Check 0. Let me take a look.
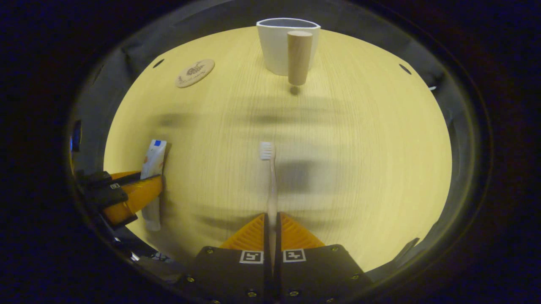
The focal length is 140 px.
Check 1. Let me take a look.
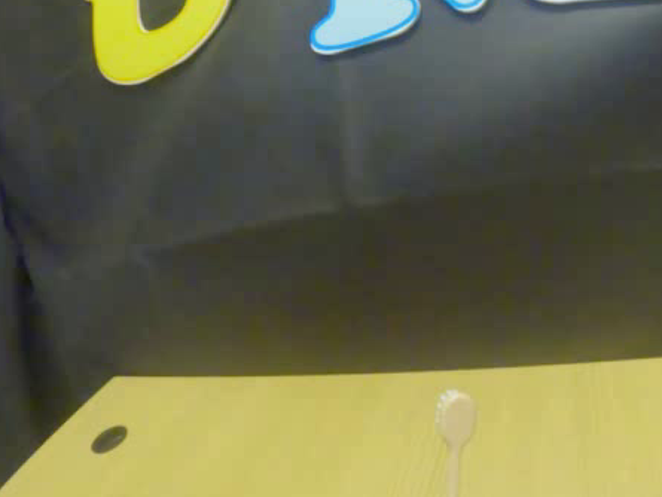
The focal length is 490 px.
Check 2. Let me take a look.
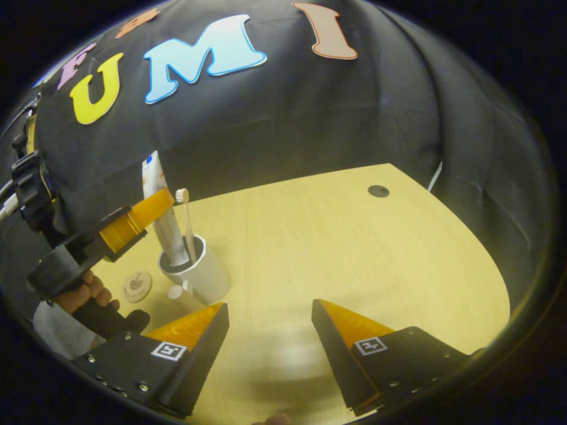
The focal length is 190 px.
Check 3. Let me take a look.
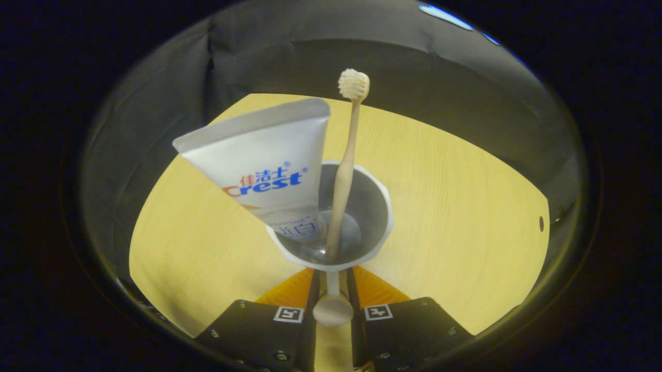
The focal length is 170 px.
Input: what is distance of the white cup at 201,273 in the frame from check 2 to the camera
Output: That's 0.214 m.
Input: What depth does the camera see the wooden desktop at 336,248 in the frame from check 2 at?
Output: Depth: 0.313 m.
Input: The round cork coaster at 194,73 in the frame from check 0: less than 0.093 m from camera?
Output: no
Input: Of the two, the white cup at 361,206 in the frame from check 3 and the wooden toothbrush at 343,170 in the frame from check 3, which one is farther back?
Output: The white cup is farther.
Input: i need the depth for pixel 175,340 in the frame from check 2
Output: Roughly 0.069 m.
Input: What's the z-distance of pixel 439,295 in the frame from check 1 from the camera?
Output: Somewhere near 0.451 m.
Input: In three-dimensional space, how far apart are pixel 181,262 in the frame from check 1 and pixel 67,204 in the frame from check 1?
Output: Roughly 0.290 m.
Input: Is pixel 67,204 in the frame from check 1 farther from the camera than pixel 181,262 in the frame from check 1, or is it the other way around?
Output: The farther one is pixel 67,204 in the frame from check 1.
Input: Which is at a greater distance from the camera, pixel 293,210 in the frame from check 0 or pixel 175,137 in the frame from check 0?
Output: Pixel 175,137 in the frame from check 0 is more distant.
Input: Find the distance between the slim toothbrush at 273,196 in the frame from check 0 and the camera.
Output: The slim toothbrush at 273,196 in the frame from check 0 sits about 0.141 m away.
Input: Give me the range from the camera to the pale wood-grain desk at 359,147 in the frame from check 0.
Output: Maybe 0.143 m.
